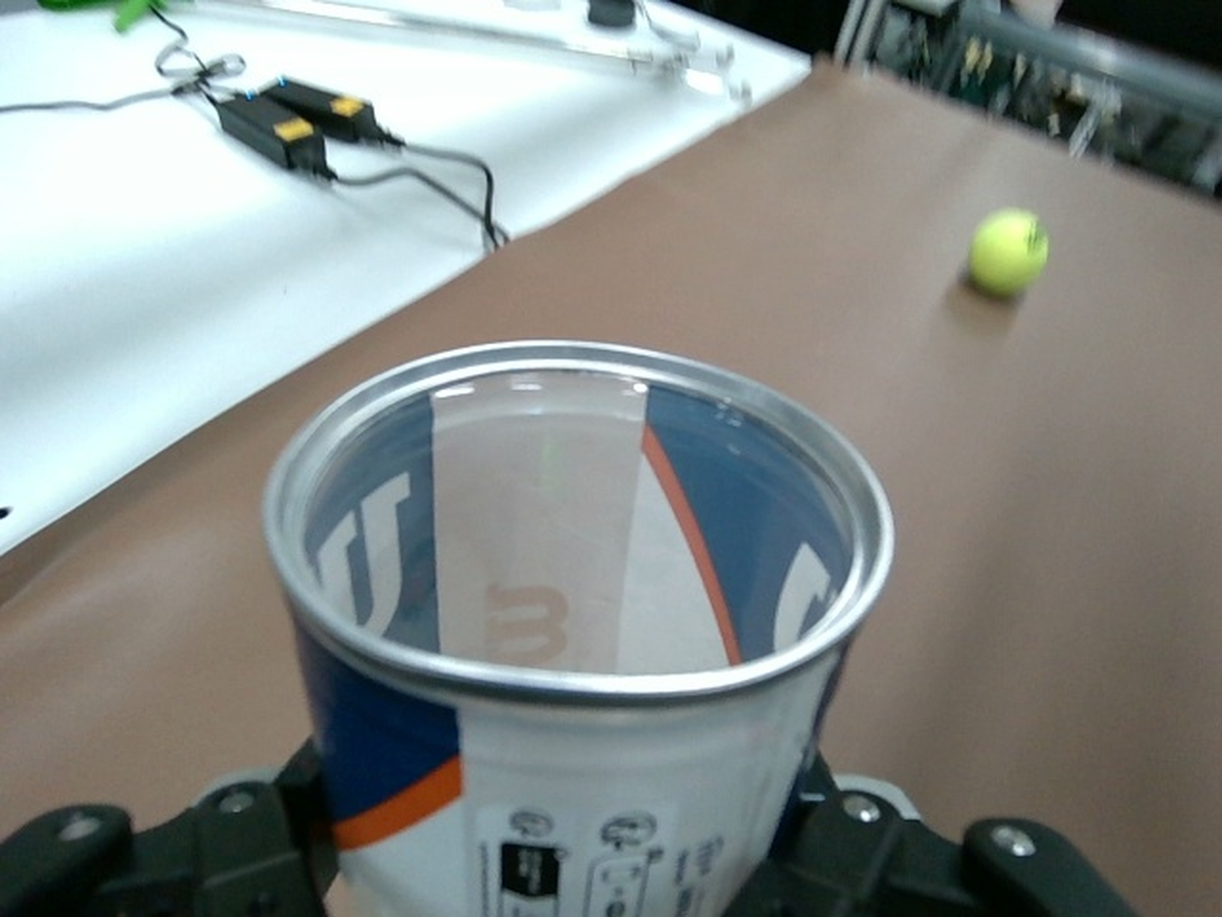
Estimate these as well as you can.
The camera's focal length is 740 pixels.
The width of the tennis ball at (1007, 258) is 7 cm.
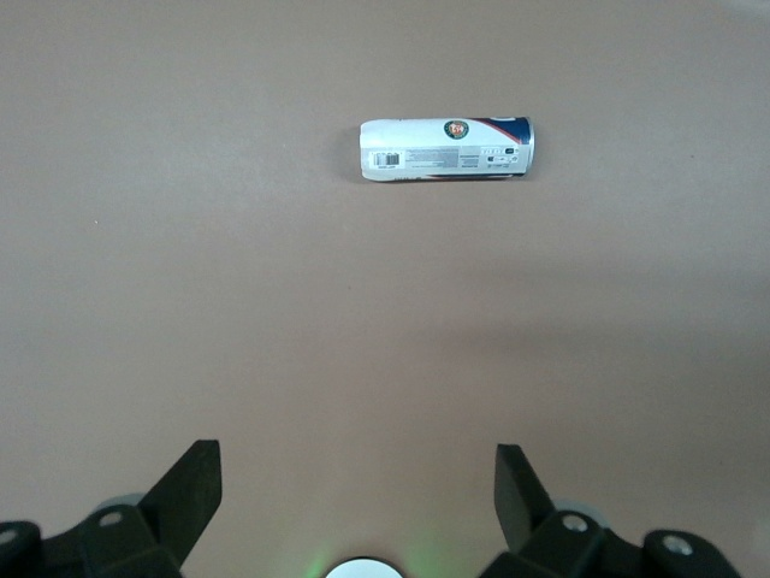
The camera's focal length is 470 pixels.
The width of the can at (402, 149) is 7 cm.
